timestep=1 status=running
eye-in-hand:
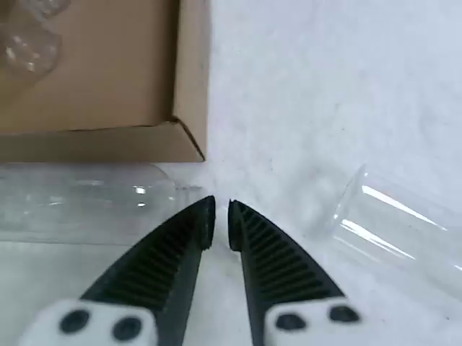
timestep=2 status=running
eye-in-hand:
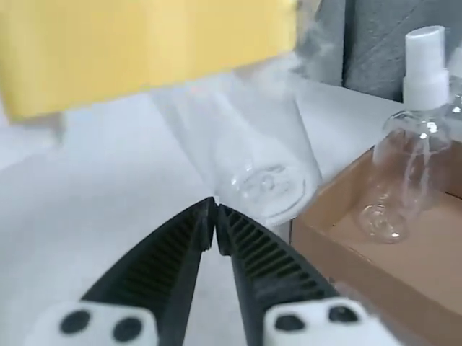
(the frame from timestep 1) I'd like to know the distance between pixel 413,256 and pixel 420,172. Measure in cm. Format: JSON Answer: {"value_cm": 4.8}
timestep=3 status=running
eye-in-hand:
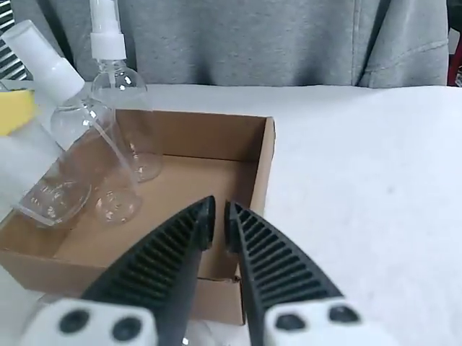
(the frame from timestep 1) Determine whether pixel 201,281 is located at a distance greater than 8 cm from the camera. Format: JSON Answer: {"value": true}
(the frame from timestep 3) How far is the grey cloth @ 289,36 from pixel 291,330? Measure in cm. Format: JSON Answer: {"value_cm": 43.5}
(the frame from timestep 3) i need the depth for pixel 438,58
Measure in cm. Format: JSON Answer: {"value_cm": 45.5}
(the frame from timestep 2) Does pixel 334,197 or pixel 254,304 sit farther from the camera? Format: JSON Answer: {"value": "pixel 334,197"}
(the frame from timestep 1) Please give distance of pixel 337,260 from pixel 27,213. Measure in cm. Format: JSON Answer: {"value_cm": 18.1}
